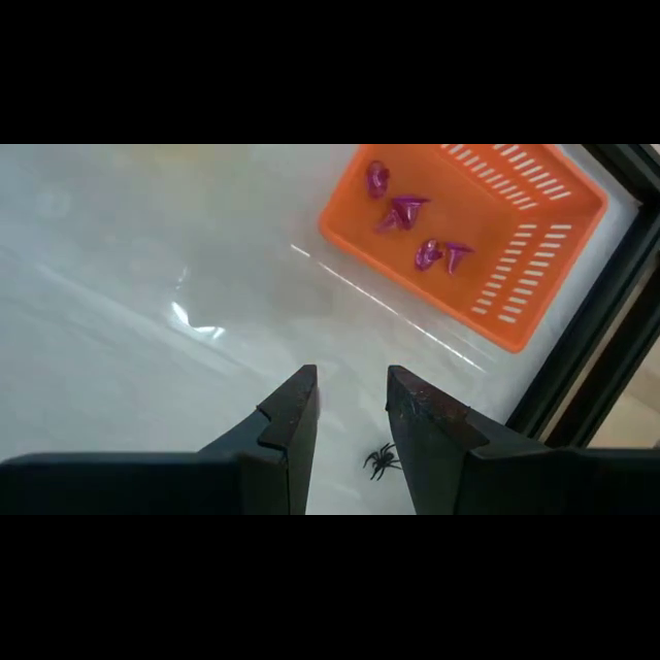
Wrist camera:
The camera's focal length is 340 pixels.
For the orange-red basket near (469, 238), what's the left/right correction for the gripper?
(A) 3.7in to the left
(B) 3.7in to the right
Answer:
B
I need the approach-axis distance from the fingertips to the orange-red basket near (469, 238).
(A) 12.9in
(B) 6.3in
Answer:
B
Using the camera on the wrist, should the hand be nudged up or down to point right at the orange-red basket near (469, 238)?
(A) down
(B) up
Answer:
B
